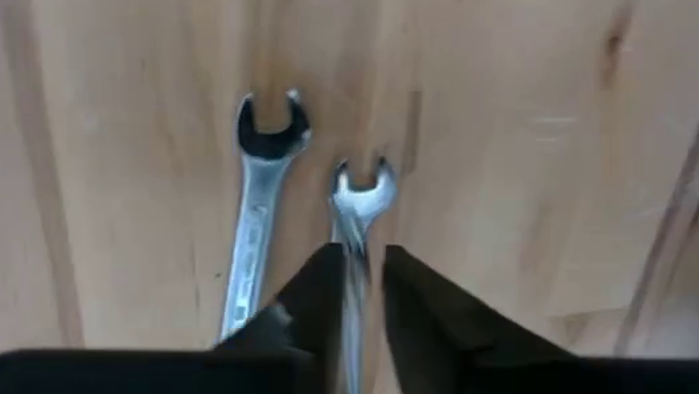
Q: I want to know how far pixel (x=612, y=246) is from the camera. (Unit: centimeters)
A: roughly 18.4 cm
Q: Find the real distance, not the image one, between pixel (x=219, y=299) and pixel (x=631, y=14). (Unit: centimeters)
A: roughly 16.4 cm
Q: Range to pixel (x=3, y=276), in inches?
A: roughly 4.6 in
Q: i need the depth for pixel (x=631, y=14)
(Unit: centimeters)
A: roughly 14.5 cm
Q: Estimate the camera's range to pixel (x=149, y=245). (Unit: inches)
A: roughly 5.0 in
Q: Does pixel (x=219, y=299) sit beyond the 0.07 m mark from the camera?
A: yes
